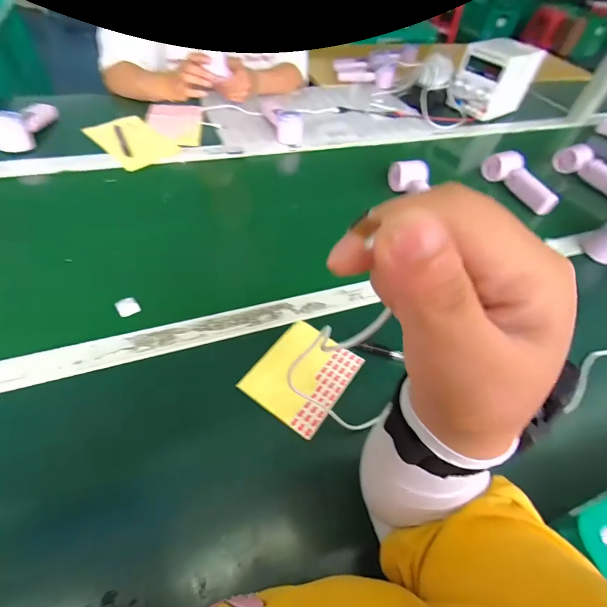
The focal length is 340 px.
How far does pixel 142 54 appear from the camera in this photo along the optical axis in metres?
0.831

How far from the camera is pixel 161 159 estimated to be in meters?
0.666

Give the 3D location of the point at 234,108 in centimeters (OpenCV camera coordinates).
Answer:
(-16.8, -47.2, 81.3)

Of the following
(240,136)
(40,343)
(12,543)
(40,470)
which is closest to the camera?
(12,543)

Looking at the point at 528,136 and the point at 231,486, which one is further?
the point at 528,136

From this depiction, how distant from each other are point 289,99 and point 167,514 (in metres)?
0.998

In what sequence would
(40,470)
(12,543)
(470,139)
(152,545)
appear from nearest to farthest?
1. (12,543)
2. (40,470)
3. (152,545)
4. (470,139)

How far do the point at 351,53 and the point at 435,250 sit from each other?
4.478 feet

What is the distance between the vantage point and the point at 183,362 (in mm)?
588

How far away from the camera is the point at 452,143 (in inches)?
42.20

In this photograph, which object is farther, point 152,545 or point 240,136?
point 240,136

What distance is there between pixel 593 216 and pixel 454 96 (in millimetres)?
494

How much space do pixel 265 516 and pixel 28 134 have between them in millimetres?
819

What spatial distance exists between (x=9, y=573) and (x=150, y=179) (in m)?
0.598

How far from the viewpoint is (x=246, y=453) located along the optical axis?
1.901 ft

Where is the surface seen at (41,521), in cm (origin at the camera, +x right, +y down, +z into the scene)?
(-31.8, 26.4, 40.7)

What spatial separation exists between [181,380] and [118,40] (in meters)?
0.835

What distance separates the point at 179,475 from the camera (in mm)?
537

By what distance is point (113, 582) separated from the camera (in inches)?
17.13

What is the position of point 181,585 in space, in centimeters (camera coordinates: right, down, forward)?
(-17.1, 39.6, 47.1)

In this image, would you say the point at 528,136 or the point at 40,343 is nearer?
the point at 40,343

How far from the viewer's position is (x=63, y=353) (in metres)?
0.393

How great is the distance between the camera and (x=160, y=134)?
0.720m
